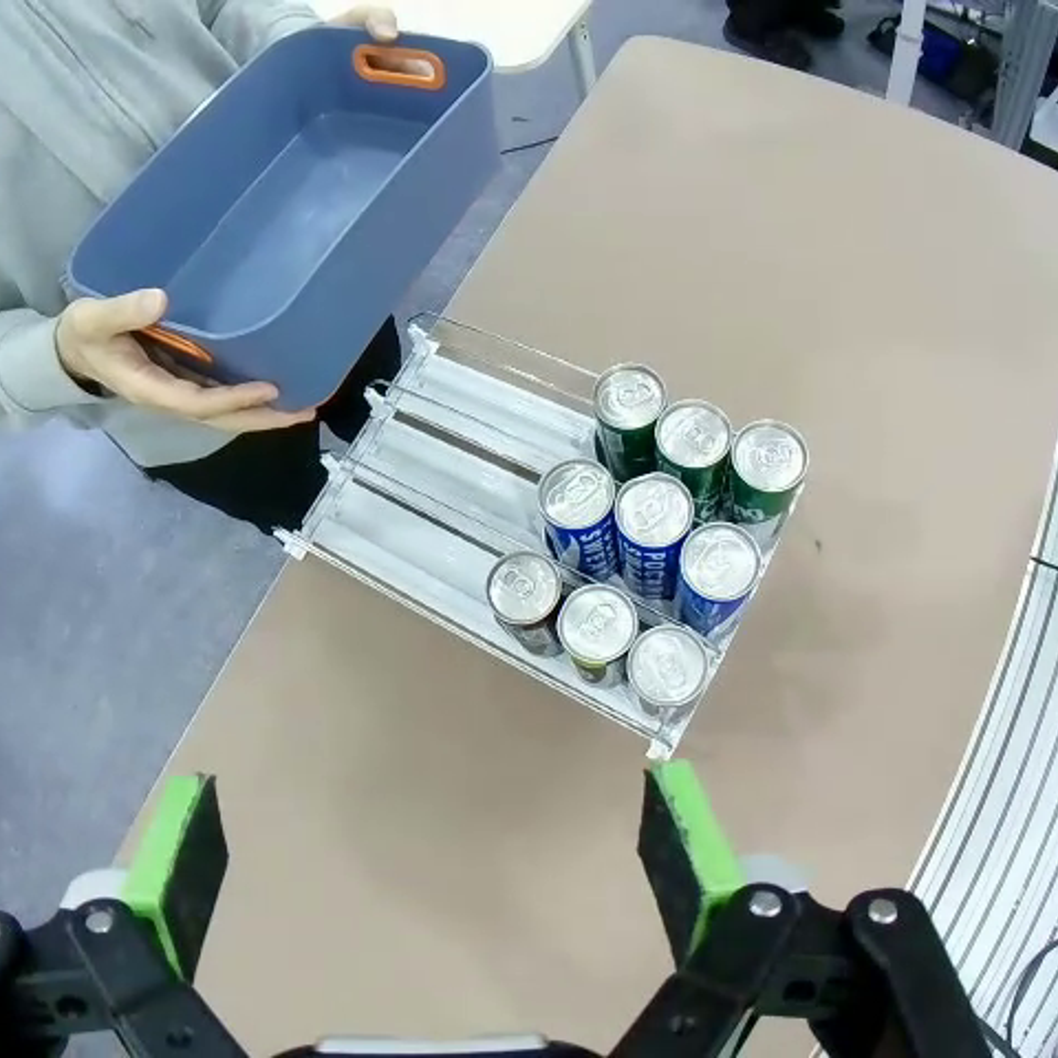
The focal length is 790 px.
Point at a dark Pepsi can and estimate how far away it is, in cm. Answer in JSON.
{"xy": [653, 505], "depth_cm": 49.8}
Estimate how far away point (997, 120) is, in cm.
133.6
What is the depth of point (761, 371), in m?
0.66
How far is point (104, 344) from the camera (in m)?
0.44
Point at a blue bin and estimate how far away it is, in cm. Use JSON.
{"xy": [309, 192], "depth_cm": 56.4}
